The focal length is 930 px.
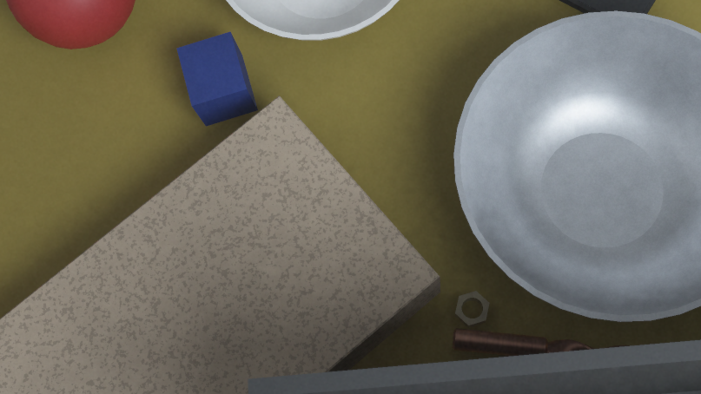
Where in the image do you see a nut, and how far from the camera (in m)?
[474,298], 0.478 m

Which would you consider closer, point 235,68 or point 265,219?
point 265,219

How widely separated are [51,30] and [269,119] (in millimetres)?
132

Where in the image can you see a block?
[216, 79]

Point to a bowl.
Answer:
[612, 166]

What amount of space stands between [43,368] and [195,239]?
9.6 centimetres

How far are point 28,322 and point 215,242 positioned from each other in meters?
0.101

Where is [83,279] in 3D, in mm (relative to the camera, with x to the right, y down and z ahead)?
(-133, 41, 466)

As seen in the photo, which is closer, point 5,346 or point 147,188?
point 5,346

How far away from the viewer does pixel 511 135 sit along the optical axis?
492 mm

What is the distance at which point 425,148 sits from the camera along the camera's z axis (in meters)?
0.512

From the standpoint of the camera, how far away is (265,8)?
533 mm

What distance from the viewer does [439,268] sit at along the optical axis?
0.493 meters

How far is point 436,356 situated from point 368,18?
183mm

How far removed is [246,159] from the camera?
47.6cm

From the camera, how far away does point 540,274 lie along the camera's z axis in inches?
18.15

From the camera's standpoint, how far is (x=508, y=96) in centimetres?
48.4

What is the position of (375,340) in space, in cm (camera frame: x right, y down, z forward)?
(1.3, 7.2, 46.7)

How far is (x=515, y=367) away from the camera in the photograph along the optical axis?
1.011 feet
